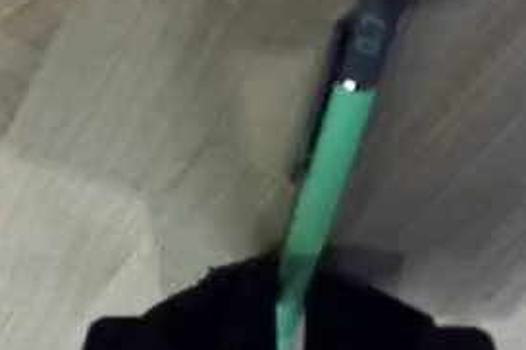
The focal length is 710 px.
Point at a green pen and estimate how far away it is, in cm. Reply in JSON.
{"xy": [363, 37], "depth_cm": 15.7}
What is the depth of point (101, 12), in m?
0.167
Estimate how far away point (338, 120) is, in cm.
16.9
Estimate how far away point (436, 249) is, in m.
0.196
